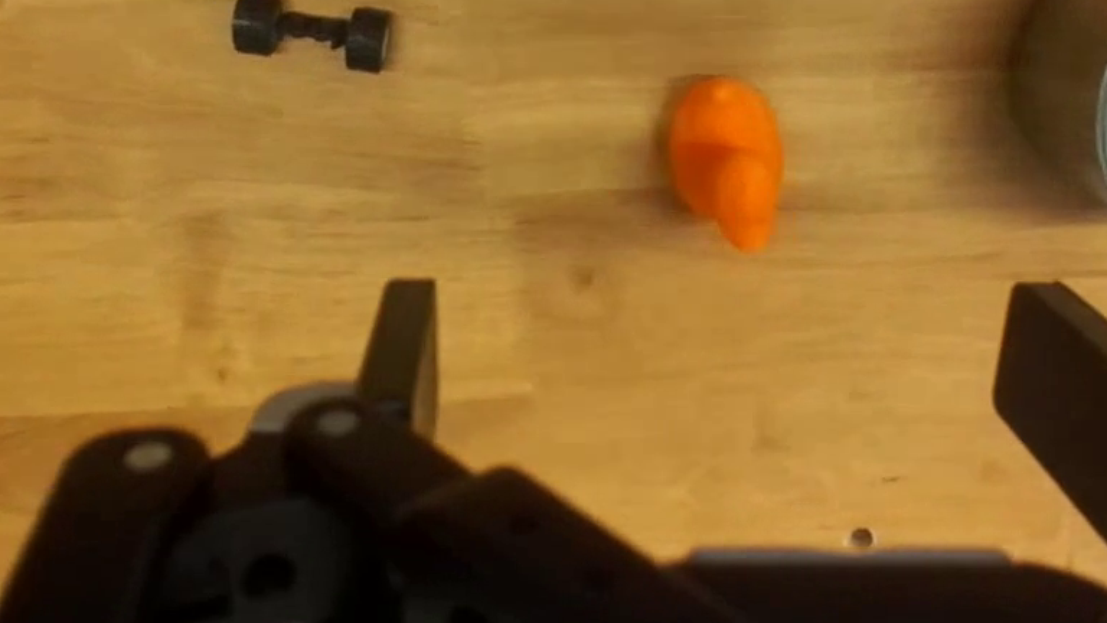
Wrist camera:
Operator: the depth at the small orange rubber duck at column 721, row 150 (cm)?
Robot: 33
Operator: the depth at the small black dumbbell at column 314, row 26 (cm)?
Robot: 35
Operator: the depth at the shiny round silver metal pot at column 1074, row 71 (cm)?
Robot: 31
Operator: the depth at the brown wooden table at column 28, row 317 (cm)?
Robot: 40
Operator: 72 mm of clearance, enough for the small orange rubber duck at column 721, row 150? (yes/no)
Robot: Yes
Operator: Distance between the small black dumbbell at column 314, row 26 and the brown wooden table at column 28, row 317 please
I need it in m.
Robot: 0.16
